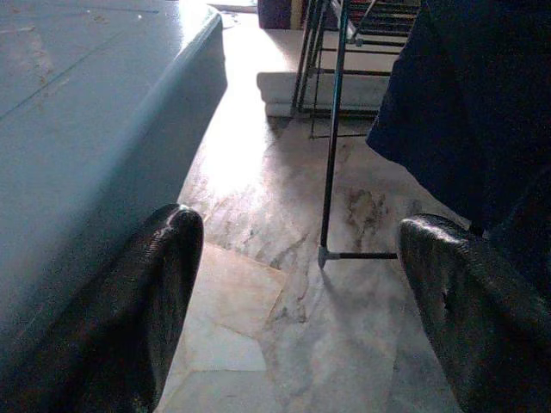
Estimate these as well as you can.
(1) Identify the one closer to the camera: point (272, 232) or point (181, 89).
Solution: Point (181, 89).
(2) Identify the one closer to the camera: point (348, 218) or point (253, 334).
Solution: Point (253, 334).
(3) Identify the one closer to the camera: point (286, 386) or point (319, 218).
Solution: Point (286, 386).
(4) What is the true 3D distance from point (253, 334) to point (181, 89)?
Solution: Approx. 76.4 cm.
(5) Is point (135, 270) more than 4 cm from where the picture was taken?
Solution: Yes.
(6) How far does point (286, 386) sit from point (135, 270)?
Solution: Approx. 76.3 cm.
